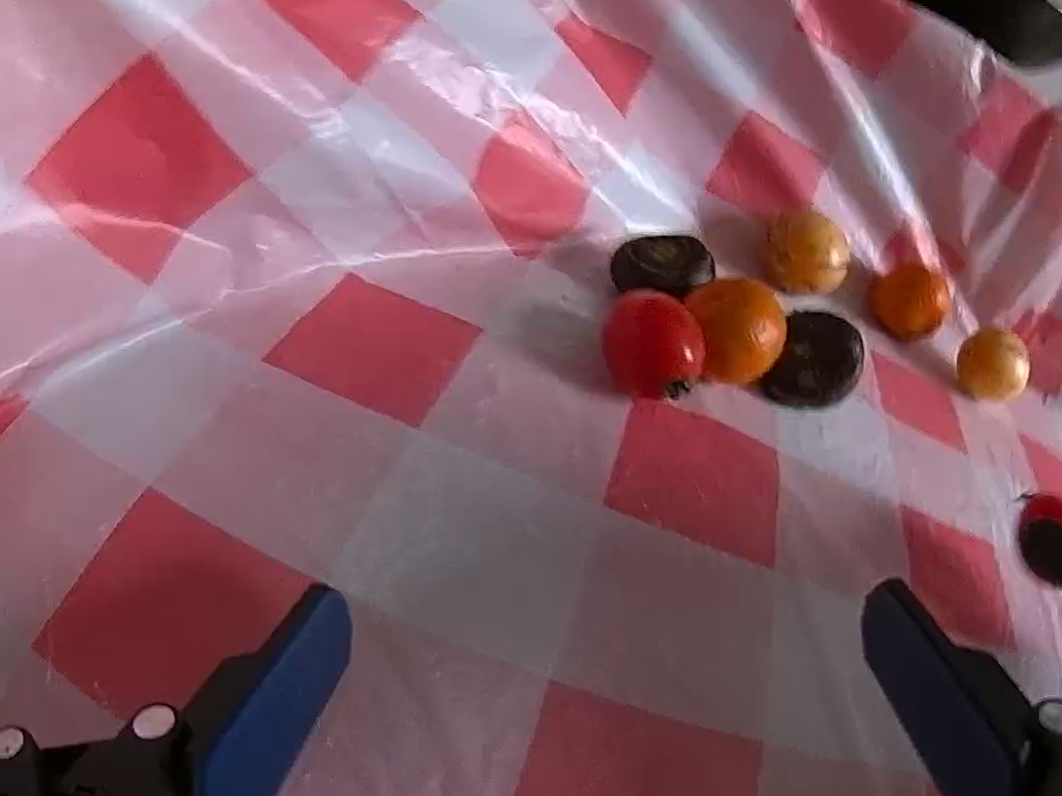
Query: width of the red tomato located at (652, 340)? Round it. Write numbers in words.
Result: three centimetres
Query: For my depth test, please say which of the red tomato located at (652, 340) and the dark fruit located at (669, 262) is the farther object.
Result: the dark fruit
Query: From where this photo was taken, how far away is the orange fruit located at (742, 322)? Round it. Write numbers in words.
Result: twenty-two centimetres
